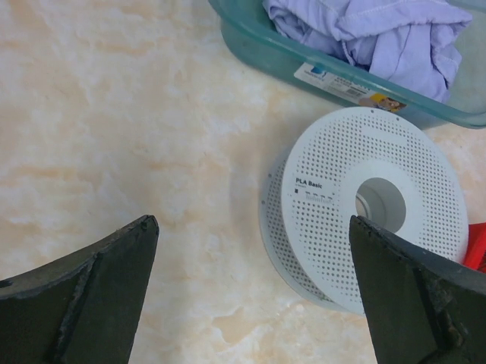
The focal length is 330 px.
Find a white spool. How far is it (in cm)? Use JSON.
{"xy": [362, 167], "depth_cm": 30.5}
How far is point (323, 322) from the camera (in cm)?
32.7
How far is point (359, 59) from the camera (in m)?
0.377
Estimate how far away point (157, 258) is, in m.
0.300
